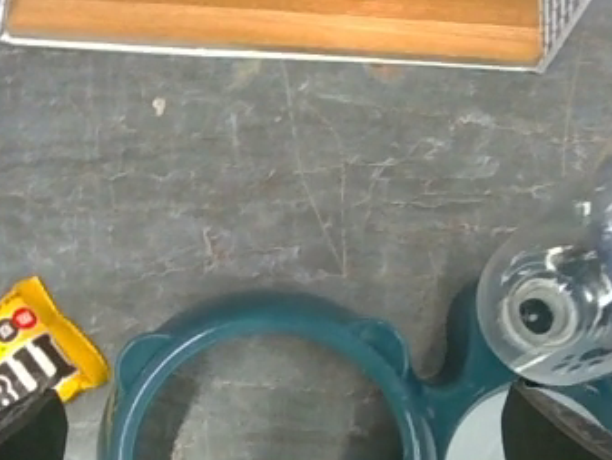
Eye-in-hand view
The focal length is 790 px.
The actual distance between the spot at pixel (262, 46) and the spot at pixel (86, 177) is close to 0.118 m.
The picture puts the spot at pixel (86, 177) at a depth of 0.420 m.
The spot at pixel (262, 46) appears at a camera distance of 0.438 m.
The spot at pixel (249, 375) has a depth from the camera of 0.394 m.
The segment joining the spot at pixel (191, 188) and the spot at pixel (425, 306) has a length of 0.138 m.
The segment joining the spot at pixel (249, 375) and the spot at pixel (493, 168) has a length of 0.173 m.
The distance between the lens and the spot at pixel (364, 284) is 0.411 m.
